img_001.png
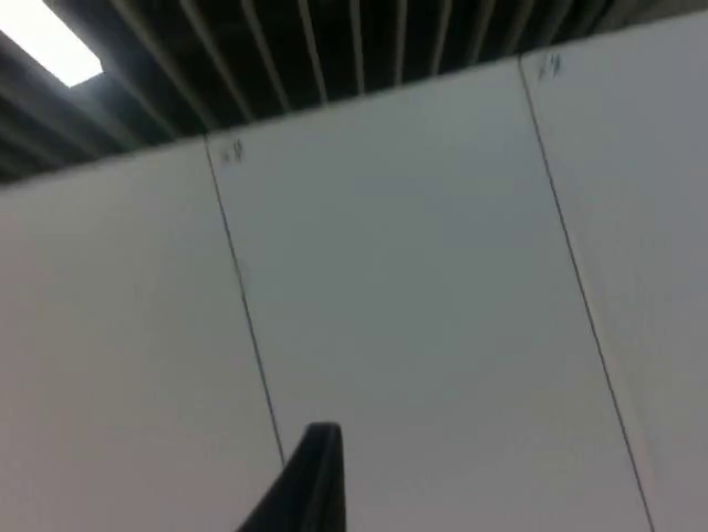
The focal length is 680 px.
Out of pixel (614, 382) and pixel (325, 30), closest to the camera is pixel (614, 382).
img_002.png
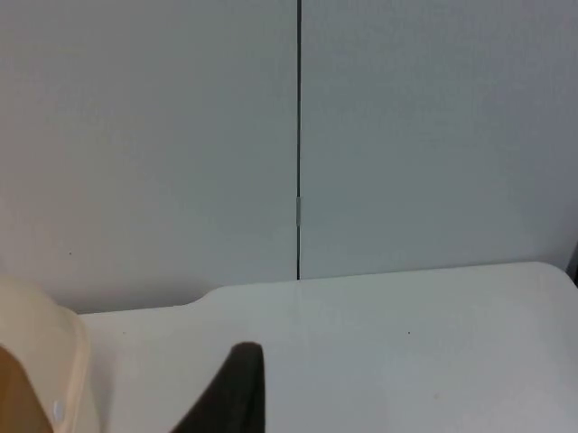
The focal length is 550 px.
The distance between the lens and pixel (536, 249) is 778 mm.
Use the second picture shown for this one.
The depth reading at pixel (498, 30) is 554 mm.
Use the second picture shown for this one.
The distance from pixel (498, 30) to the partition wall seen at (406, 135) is 138 mm.
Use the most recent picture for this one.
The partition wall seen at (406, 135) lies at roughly 625 mm from the camera.
